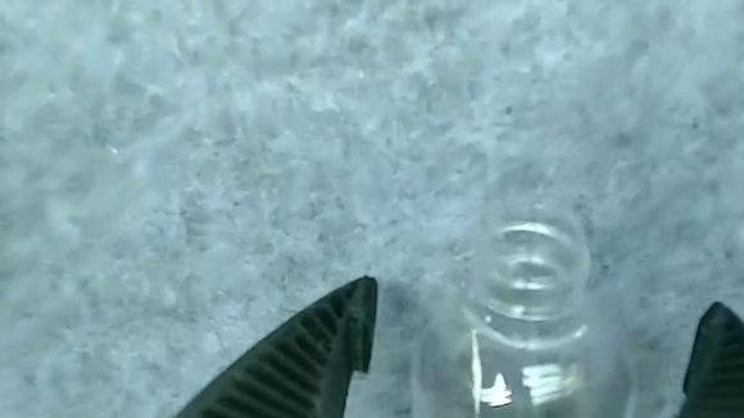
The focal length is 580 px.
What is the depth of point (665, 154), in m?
0.111
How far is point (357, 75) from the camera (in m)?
0.107
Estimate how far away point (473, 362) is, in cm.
12.2
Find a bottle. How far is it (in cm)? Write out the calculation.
Position in the image: (522, 382)
Edges: (421, 340), (625, 348)
Apparent size = sqrt((625 - 421)^2 + (348 - 340)^2) = 204 px
True size ≈ 4.4 cm
Depth = focal length * true size / apparent size = 580 * 4.4 / 204 = 12.5 cm
